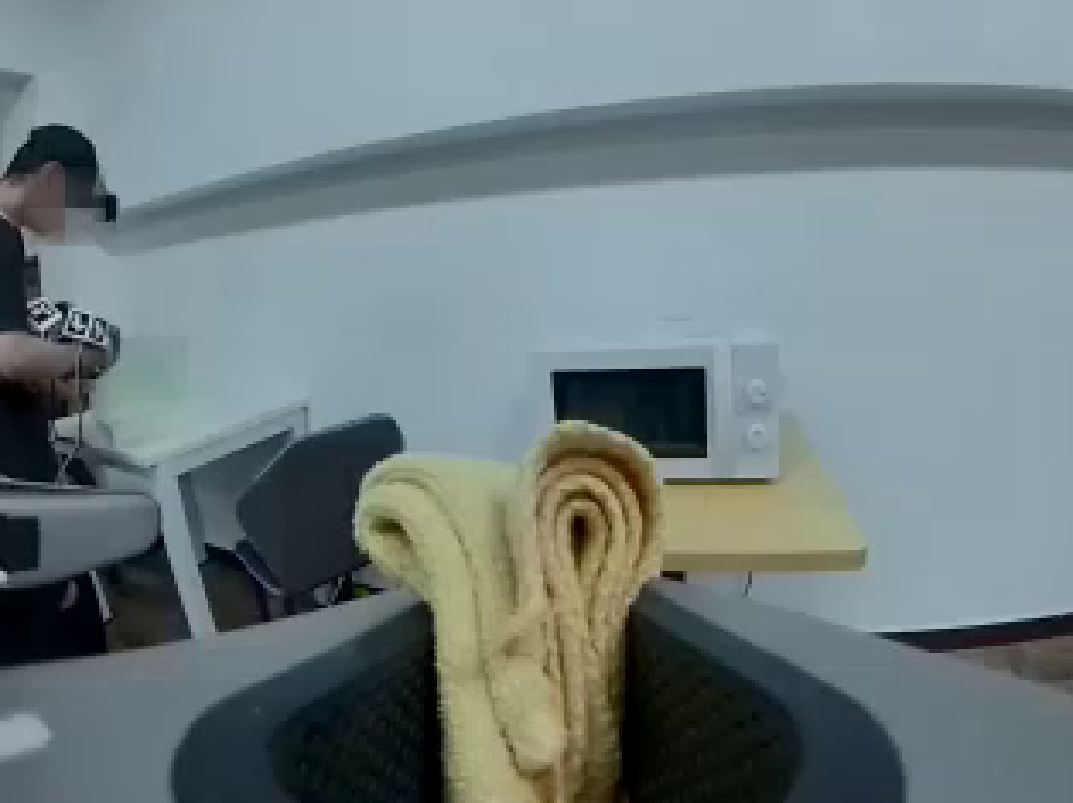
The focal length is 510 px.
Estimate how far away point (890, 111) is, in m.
1.054
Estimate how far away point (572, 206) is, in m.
1.329
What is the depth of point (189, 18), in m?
1.467
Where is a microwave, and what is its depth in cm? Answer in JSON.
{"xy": [702, 404], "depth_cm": 85.1}
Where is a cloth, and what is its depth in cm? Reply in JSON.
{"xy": [527, 562], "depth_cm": 8.9}
